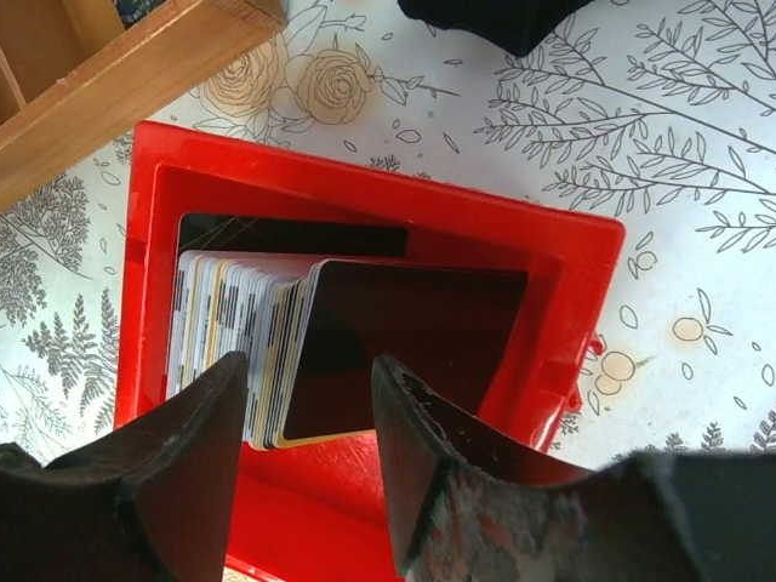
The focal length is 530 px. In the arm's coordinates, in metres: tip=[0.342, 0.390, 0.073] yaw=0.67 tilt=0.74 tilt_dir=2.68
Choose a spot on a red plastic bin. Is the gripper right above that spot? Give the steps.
Red plastic bin: at (569, 260)
Going straight down, the gripper lands at: (308, 361)
Offset right in the picture ≈ 0.063 m
Offset up in the picture ≈ 0.034 m
Picture right, in the arm's axes = (cos(yaw), sin(yaw)) = (cos(0.67), sin(0.67)) = (0.784, 0.621)
Picture up, in the arm's axes = (-sin(yaw), cos(yaw)) = (-0.621, 0.784)
Move = offset right * picture right + offset up * picture up = 0.063 * (0.784, 0.621) + 0.034 * (-0.621, 0.784) = (0.028, 0.066) m
New position = tip + move = (0.342, 0.390) + (0.028, 0.066) = (0.370, 0.456) m
Distance to move = sqrt(0.028^2 + 0.066^2) = 0.072 m
Lined up (within 0.02 m)? 0.072 >= 0.02, so no
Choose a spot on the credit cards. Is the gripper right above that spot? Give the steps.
Credit cards: at (254, 329)
Going straight down, the gripper lands at: (308, 361)
Offset right in the picture ≈ -0.014 m
Offset up in the picture ≈ 0.010 m
Picture right, in the arm's axes = (cos(yaw), sin(yaw)) = (cos(0.67), sin(0.67)) = (0.784, 0.621)
Picture up, in the arm's axes = (-sin(yaw), cos(yaw)) = (-0.621, 0.784)
Move = offset right * picture right + offset up * picture up = -0.014 * (0.784, 0.621) + 0.010 * (-0.621, 0.784) = (-0.017, -0.001) m
New position = tip + move = (0.342, 0.390) + (-0.017, -0.001) = (0.325, 0.389) m
Distance to move = sqrt((-0.017)^2 + (-0.001)^2) = 0.017 m
Lined up (within 0.02 m)? 0.017 < 0.02, so yes
